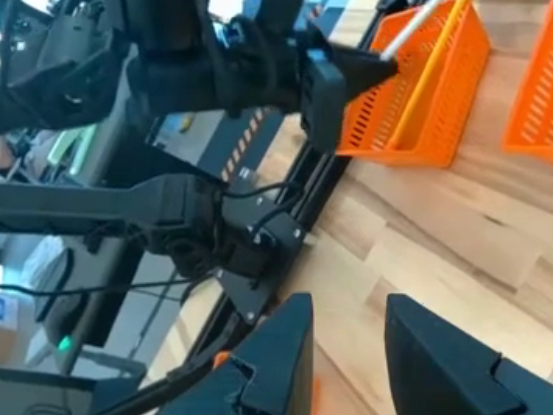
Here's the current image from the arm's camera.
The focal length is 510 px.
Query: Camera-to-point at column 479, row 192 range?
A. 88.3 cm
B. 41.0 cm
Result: B. 41.0 cm
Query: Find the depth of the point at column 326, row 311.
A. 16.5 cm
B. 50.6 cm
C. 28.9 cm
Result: B. 50.6 cm
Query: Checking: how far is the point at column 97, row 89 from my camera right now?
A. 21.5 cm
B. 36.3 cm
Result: B. 36.3 cm
